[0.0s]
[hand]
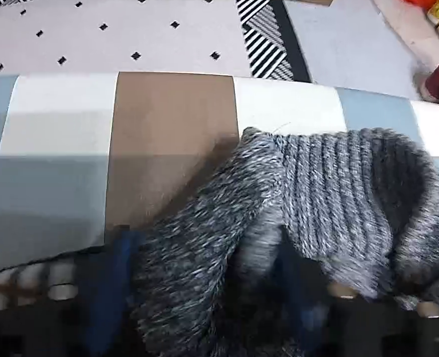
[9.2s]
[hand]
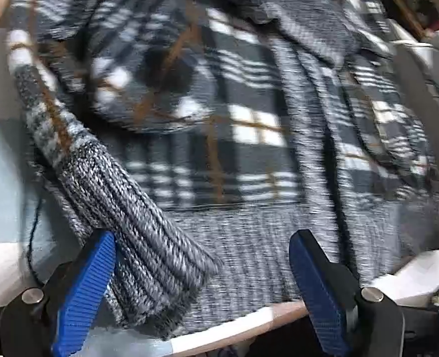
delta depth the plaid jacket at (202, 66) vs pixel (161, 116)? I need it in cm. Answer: 2.4
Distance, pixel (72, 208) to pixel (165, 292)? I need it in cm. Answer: 5.0
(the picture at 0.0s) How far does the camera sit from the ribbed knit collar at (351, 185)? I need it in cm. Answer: 13.5
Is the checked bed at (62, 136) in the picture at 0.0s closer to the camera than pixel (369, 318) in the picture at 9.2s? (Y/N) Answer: N
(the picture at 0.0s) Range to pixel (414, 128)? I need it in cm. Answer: 16.6
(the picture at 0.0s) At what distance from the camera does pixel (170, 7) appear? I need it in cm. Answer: 71.7
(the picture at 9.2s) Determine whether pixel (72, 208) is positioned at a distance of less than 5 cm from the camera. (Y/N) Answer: N
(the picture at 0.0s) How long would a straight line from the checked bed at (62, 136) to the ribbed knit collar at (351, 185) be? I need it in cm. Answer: 13.8
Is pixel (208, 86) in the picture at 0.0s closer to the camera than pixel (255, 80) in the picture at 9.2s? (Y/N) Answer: Y
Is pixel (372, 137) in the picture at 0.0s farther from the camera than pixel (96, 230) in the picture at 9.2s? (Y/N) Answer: Y
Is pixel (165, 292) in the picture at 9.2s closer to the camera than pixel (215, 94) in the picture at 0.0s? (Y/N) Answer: Y
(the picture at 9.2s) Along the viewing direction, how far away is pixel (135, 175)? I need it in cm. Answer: 14.3
